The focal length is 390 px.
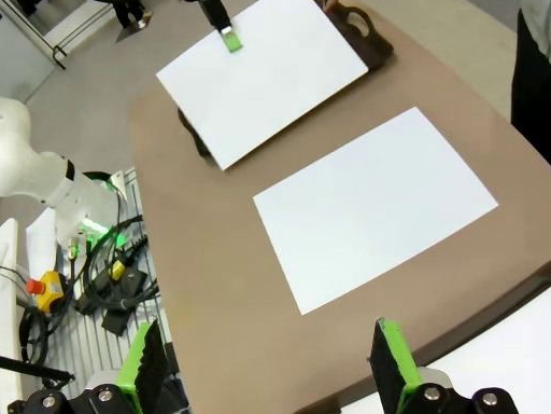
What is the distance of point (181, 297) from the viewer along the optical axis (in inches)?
22.50

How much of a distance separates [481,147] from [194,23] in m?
2.827

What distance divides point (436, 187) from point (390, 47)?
0.912ft

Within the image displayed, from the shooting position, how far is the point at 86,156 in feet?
8.061

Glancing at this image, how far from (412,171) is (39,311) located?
2.978ft

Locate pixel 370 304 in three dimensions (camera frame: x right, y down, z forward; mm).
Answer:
(118, 120, 461)

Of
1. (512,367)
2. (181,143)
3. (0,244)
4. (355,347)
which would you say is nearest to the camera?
(512,367)

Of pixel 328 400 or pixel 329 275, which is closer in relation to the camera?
pixel 328 400

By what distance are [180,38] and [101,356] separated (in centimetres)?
261.1

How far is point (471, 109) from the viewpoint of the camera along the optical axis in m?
0.534

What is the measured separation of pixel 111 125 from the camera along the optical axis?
2.516 meters

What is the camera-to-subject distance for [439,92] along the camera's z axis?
1.877 ft

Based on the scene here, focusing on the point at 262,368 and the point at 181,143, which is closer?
the point at 262,368

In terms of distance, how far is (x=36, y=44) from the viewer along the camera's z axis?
343.6 cm

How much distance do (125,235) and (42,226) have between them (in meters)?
0.405

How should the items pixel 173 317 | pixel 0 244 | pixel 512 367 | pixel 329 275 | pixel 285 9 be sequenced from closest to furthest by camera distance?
pixel 512 367
pixel 329 275
pixel 173 317
pixel 285 9
pixel 0 244

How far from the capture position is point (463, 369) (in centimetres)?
37.5

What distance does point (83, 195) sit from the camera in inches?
32.12

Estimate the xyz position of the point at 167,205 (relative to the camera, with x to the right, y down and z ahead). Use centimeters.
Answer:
(-19.3, -0.3, 67.6)

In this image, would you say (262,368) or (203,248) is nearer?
(262,368)

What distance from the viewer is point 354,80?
65.1cm

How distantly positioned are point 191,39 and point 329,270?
264.7 cm

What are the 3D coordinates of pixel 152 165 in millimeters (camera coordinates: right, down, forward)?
(-245, -83, 746)
